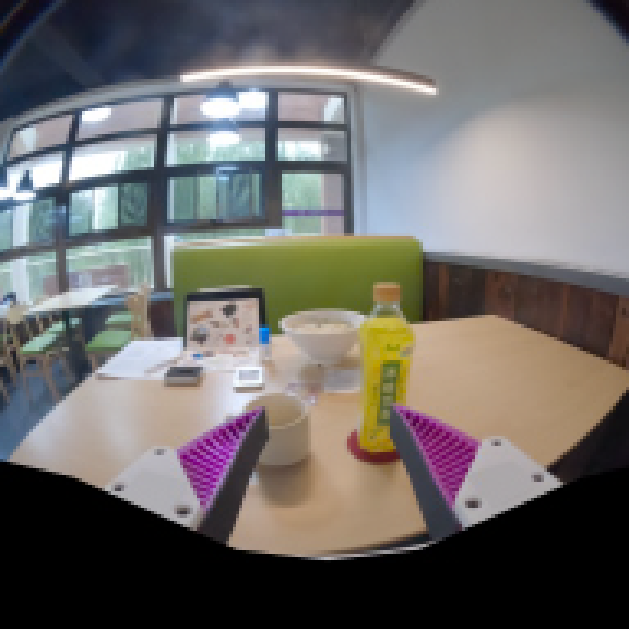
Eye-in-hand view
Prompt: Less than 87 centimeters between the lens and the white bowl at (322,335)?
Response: Yes

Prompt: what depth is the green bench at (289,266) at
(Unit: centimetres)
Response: 144.2 centimeters

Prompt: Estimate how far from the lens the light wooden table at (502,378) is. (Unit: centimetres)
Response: 51.7 centimeters

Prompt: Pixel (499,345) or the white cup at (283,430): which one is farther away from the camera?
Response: Pixel (499,345)

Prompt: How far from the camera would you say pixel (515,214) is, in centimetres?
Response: 95.0 centimeters

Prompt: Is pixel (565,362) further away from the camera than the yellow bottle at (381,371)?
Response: Yes

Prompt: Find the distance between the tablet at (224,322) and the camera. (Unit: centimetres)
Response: 81.1 centimeters

